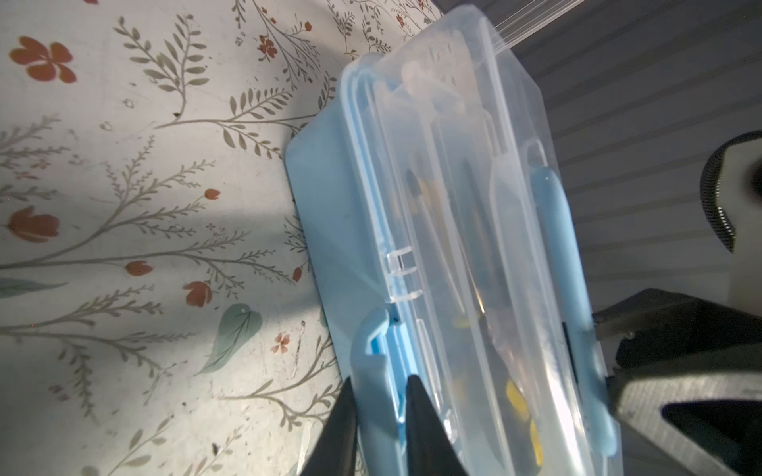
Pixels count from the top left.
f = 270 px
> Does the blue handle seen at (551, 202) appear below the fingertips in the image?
No.
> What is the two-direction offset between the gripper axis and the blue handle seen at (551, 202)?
68 mm right and 53 mm up.
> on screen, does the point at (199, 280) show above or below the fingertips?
Above.
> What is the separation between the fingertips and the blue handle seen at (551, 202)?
Approximately 93 mm.
